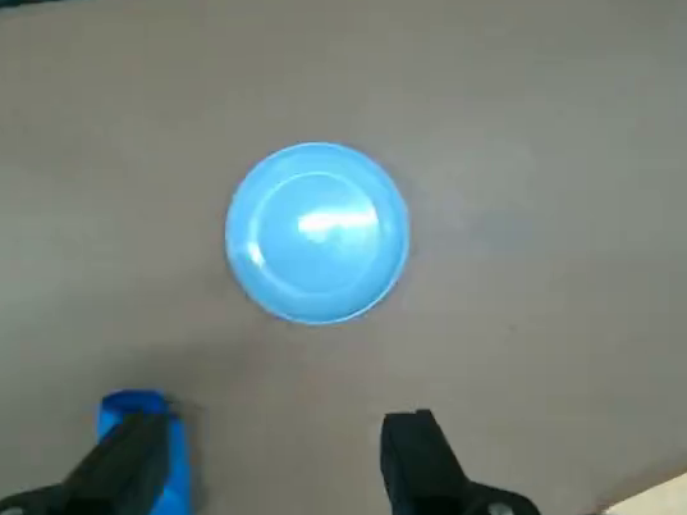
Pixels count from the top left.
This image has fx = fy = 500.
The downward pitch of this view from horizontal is 86°.
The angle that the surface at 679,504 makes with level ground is 2°.
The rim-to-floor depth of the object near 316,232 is 17 millimetres.
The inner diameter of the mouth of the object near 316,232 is 181 millimetres.
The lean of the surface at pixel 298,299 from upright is 72°.
